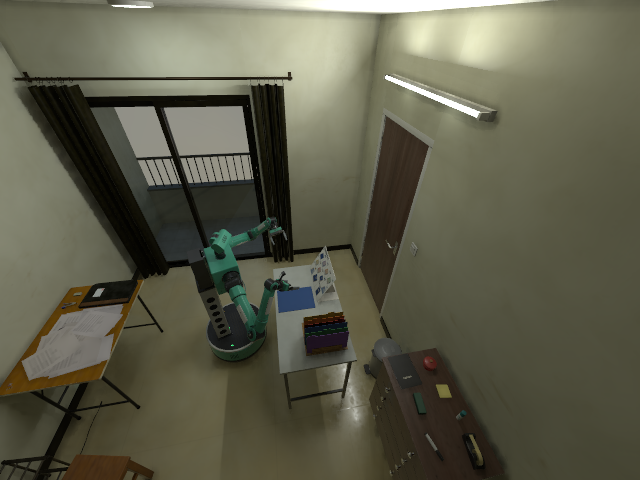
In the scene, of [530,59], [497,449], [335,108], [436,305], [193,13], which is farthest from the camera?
[335,108]

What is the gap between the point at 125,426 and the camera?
2155 mm

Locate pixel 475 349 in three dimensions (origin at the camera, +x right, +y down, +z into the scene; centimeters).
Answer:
(90.8, 63.9, 150.5)

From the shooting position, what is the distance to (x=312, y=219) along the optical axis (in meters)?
3.48

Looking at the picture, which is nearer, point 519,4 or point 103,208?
point 519,4

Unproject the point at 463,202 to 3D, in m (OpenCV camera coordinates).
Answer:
(0.824, -0.215, 1.481)

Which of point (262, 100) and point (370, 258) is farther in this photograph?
point (370, 258)

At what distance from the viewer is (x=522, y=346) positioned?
119.9 centimetres

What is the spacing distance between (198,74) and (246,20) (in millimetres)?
598

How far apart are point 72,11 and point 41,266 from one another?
194.1 cm

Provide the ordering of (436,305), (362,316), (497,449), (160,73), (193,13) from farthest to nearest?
(362,316)
(160,73)
(193,13)
(436,305)
(497,449)

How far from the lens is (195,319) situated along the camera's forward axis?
2.95 m

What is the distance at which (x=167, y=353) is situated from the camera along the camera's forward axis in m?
2.64

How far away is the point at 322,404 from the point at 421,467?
107.2cm

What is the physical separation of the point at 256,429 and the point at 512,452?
1.80 meters

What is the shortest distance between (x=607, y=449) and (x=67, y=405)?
3.45m

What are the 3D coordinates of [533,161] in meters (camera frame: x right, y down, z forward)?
(0.879, -0.323, 1.062)

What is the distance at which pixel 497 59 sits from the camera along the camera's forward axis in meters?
1.18

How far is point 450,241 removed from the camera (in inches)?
64.11

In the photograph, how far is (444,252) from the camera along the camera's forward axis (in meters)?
1.70

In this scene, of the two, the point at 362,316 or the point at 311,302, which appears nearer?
the point at 311,302

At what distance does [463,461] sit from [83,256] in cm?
343.8

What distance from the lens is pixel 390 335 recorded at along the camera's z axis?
9.009 ft
